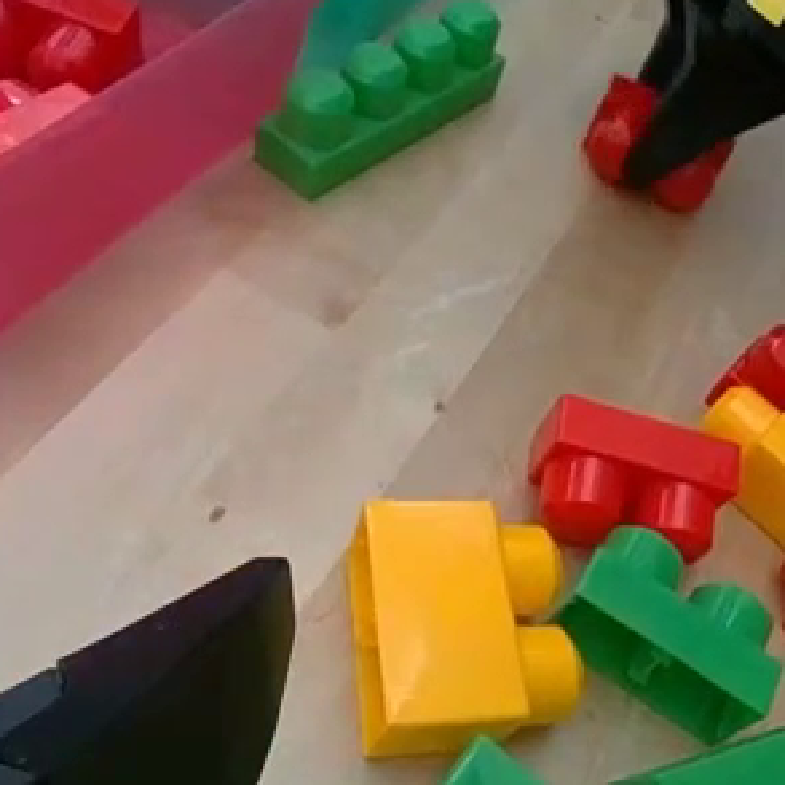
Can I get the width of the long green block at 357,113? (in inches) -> 1.7
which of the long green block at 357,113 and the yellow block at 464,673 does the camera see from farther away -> long green block
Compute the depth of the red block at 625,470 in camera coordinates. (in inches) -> 11.0
